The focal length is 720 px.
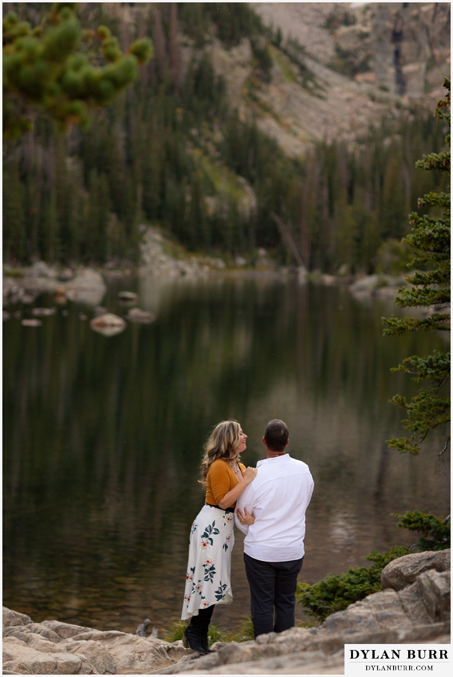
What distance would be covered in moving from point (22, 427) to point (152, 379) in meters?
9.31

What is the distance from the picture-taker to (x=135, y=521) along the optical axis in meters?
15.4

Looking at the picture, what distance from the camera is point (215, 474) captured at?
536 cm

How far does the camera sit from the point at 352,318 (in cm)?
5366

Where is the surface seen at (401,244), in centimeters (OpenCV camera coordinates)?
(227, -122, 934)

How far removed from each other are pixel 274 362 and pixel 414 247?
2854cm

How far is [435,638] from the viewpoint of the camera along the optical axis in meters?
4.15

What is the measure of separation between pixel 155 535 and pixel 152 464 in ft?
16.4

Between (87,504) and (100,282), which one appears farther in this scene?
(100,282)

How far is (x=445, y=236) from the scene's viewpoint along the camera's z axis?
321 inches

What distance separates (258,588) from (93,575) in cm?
825

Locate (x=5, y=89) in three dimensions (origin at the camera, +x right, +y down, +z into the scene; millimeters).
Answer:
(-1661, -1876, 5414)

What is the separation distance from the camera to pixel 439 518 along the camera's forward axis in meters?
8.77

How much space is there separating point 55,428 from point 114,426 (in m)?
1.91

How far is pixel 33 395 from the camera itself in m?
27.9

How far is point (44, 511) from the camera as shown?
52.4 feet

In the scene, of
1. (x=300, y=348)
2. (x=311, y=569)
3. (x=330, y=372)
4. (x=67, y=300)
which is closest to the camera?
(x=311, y=569)

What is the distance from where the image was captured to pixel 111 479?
18391 millimetres

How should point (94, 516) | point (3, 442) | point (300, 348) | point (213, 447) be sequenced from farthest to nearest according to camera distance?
1. point (300, 348)
2. point (3, 442)
3. point (94, 516)
4. point (213, 447)

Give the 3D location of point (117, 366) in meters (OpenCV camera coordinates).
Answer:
(-5.14, 1.34, 33.97)

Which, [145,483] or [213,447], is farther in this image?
[145,483]

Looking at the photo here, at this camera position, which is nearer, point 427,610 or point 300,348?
point 427,610

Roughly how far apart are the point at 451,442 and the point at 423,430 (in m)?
1.26
